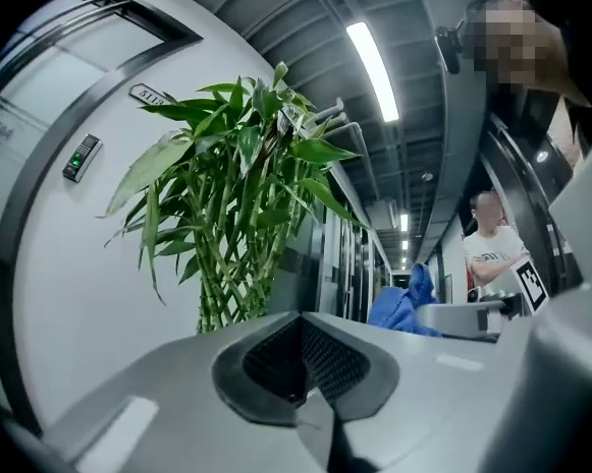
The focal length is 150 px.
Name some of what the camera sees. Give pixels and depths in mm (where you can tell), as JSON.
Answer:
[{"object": "white shirt", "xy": [489, 252]}, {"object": "blue cloth", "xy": [406, 308], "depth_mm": 106}]

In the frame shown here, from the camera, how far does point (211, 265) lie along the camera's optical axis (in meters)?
0.328

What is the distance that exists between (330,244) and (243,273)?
1754 millimetres

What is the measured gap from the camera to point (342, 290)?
6.624ft

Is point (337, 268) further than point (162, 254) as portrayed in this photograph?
Yes

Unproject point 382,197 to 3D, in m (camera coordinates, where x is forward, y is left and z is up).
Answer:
(3.060, -1.899, 0.857)

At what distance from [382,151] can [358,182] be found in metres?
0.883

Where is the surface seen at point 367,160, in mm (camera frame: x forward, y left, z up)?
(2058, -1071, 1158)

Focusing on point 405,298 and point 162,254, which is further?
point 162,254

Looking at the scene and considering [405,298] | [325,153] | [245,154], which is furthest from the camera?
[325,153]

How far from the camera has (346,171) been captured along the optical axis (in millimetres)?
2759

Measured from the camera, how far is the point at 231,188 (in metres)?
0.344

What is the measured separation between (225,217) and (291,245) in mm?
984

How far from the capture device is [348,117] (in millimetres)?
1610

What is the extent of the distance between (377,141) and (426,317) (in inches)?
107.59

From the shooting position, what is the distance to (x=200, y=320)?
1.094ft

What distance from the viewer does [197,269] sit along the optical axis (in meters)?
0.519

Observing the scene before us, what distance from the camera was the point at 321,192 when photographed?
1.162 ft
